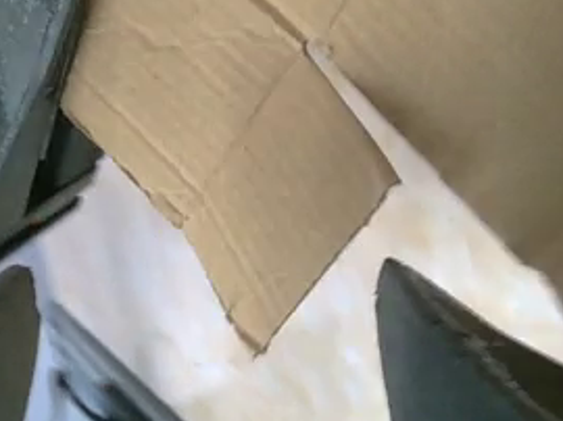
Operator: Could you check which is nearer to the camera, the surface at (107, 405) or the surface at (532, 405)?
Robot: The surface at (532, 405)
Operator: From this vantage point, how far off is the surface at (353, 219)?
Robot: 17.0 centimeters
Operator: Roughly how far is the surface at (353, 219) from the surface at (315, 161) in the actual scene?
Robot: 1.5 centimeters
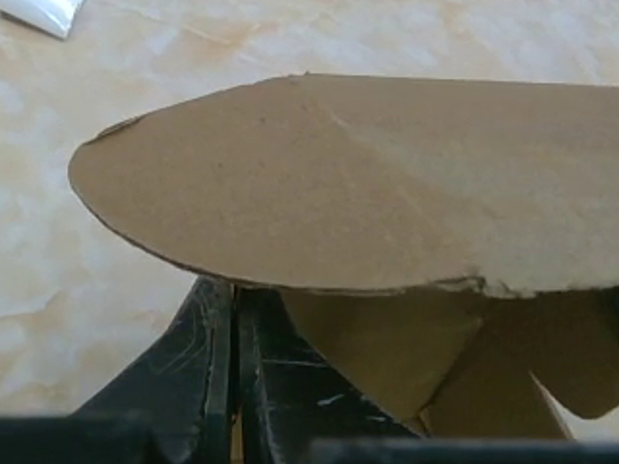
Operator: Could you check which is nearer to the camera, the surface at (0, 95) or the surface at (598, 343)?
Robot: The surface at (598, 343)
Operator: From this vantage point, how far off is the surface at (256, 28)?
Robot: 39.0 centimeters
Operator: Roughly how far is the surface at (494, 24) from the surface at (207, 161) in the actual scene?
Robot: 39.9 centimeters
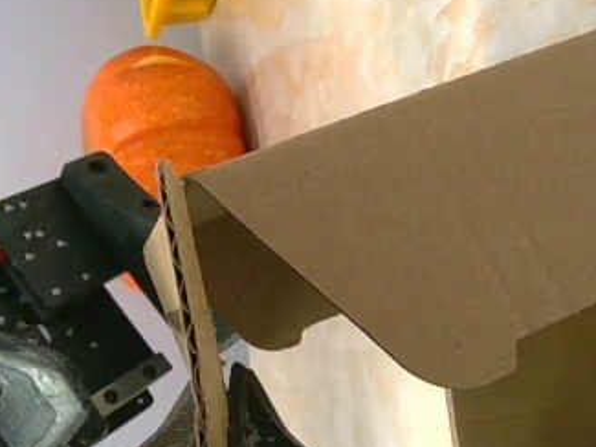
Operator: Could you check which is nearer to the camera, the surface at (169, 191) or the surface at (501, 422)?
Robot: The surface at (169, 191)
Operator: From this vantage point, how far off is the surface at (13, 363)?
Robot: 17.9 centimeters
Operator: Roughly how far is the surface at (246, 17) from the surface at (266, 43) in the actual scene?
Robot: 5.9 centimeters
